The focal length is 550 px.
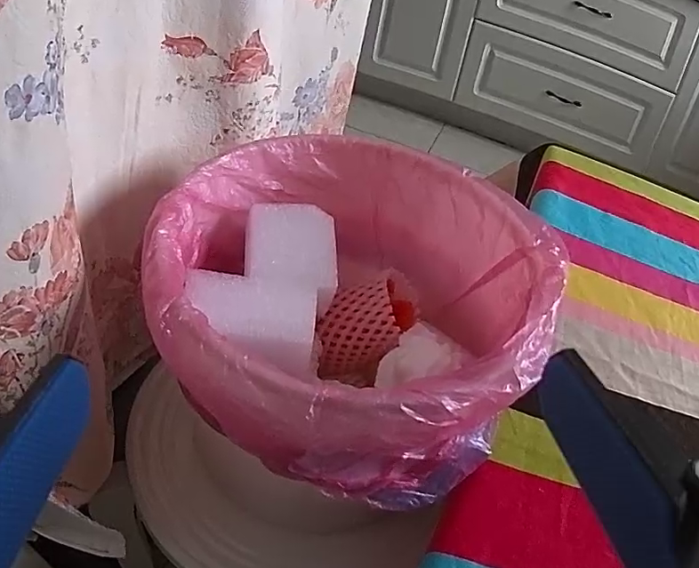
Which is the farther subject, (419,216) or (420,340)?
(419,216)

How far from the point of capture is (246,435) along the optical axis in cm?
26.1

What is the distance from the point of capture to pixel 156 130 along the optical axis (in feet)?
1.194

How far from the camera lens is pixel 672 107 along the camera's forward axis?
1540 mm

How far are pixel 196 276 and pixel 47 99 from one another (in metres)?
0.159

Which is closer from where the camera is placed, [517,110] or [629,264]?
[629,264]

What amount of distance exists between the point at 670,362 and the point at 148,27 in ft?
1.513

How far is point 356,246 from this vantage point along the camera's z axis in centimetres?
46.3

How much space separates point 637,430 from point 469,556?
22.4 cm

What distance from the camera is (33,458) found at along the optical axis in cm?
8.5

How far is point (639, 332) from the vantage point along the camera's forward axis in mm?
411

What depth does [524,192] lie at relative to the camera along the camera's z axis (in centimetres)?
68.1

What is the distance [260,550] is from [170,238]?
0.248 metres

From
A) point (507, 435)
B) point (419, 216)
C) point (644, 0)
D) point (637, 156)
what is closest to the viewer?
point (507, 435)

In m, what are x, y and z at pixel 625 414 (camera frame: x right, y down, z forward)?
(0.050, 0.025, 0.089)

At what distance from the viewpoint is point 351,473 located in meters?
0.282

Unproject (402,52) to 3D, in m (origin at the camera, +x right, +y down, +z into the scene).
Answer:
(0.195, -0.807, 1.807)

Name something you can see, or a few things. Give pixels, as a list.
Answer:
- red mesh sleeve (357, 332)
